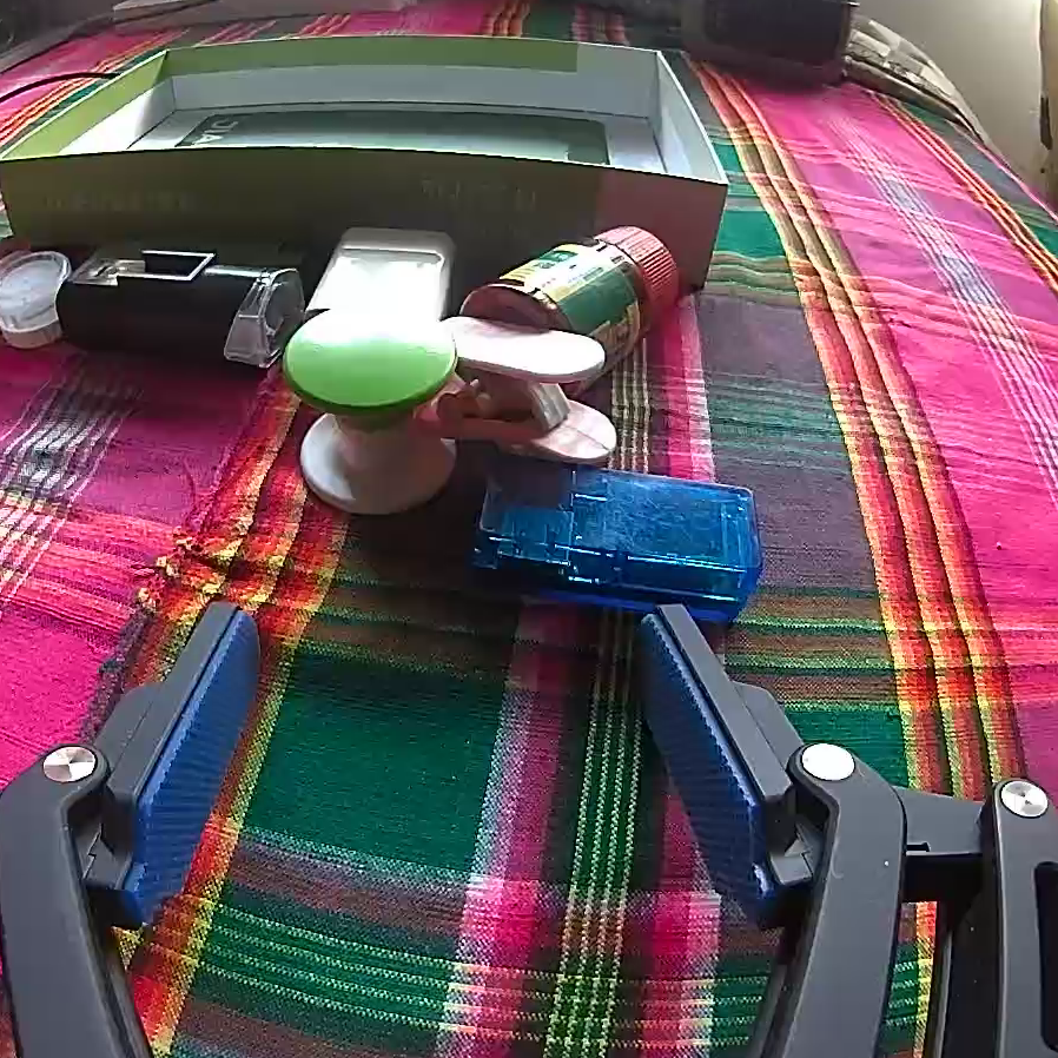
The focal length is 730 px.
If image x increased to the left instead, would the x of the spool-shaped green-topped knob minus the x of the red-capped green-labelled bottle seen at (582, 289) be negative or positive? positive
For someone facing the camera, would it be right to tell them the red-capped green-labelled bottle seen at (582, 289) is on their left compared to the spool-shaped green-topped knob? yes
